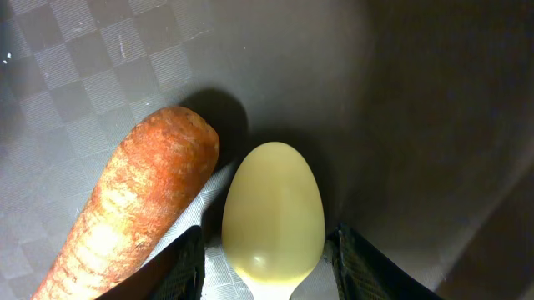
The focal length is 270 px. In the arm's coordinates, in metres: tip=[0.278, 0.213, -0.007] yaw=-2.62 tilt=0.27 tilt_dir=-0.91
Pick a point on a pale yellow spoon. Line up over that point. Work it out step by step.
Pale yellow spoon: pixel (273, 217)
Spot straight below the gripper: (263, 248)
Gap right in the picture ≈ 0.003 m
Gap up in the picture ≈ 0.013 m
Picture right, in the arm's axes = (cos(yaw), sin(yaw)) = (cos(-2.62), sin(-2.62)) = (-0.867, -0.498)
Picture up, in the arm's axes = (-sin(yaw), cos(yaw)) = (0.498, -0.867)
Move = gap right × picture right + gap up × picture up = 0.003 × (-0.867, -0.498) + 0.013 × (0.498, -0.867) = (0.004, -0.013) m
Target = tip + move = (0.278, 0.213) + (0.004, -0.013) = (0.282, 0.200) m
Distance to move = √(0.004² + (-0.013)²) = 0.014 m
Already lined up (within 0.02 m)? 0.014 < 0.02, so yes
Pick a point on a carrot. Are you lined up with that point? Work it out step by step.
Carrot: pixel (158, 170)
Spot straight below the gripper: (263, 248)
Gap right in the picture ≈ -0.026 m
Gap up in the picture ≈ 0.033 m
Picture right, in the arm's axes = (cos(yaw), sin(yaw)) = (cos(-2.62), sin(-2.62)) = (-0.867, -0.498)
Picture up, in the arm's axes = (-sin(yaw), cos(yaw)) = (0.498, -0.867)
Move = gap right × picture right + gap up × picture up = -0.026 × (-0.867, -0.498) + 0.033 × (0.498, -0.867) = (0.039, -0.016) m
Target = tip + move = (0.278, 0.213) + (0.039, -0.016) = (0.317, 0.197) m
Distance to move = √(0.039² + (-0.016)²) = 0.042 m
Lined up (within 0.02 m)? 0.042 ≥ 0.02, so no
